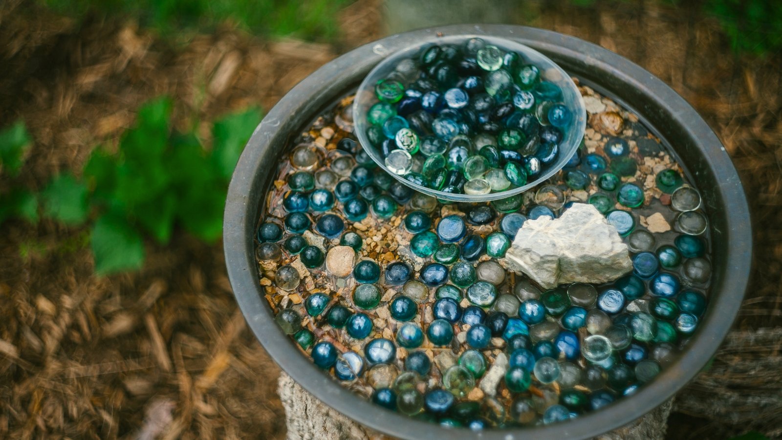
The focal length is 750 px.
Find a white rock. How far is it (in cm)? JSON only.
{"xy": [569, 249], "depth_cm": 47.3}
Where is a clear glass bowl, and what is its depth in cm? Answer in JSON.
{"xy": [504, 45], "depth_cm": 55.3}
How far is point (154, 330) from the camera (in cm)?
73.0
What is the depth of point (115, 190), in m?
0.653
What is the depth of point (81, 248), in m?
0.757
